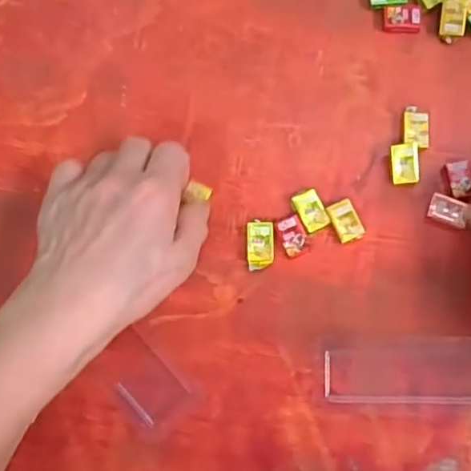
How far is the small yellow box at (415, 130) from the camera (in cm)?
38.0
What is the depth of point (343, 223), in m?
0.364
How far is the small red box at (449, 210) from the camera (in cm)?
36.8
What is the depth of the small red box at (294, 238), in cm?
36.7
